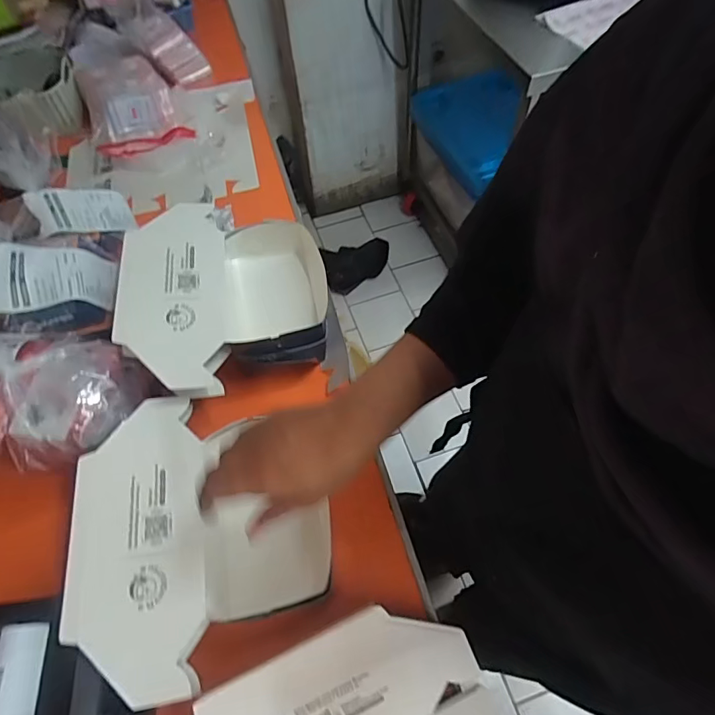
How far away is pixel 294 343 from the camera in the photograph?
57.0 cm

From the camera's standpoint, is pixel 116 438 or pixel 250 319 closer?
pixel 116 438

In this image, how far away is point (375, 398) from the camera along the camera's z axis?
36.7 cm

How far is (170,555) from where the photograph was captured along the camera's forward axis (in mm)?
456

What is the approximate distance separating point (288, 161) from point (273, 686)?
46.04 inches

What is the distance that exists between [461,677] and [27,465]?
47.5cm

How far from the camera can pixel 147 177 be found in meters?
0.861

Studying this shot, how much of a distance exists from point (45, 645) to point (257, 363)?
338 millimetres

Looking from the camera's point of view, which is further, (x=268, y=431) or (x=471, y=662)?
(x=471, y=662)

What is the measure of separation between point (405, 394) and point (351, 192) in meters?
1.548

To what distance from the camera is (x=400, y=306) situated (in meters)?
1.616

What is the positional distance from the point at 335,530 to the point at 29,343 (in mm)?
396

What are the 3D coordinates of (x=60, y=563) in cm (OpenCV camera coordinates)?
(-34.6, 24.0, 55.1)

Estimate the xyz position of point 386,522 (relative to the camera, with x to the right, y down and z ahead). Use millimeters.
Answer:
(33, 187, 536)

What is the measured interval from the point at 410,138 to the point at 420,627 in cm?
150.3

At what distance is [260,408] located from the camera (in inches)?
24.08

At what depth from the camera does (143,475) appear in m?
0.491

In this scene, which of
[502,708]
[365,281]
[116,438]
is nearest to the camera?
[116,438]

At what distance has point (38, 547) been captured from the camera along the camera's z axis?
555 mm

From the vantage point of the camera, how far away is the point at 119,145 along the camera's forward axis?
2.787ft

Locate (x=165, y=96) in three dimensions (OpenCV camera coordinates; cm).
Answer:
(-35.2, -47.7, 86.6)

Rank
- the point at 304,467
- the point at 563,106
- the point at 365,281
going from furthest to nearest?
1. the point at 365,281
2. the point at 304,467
3. the point at 563,106

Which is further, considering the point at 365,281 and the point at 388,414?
the point at 365,281
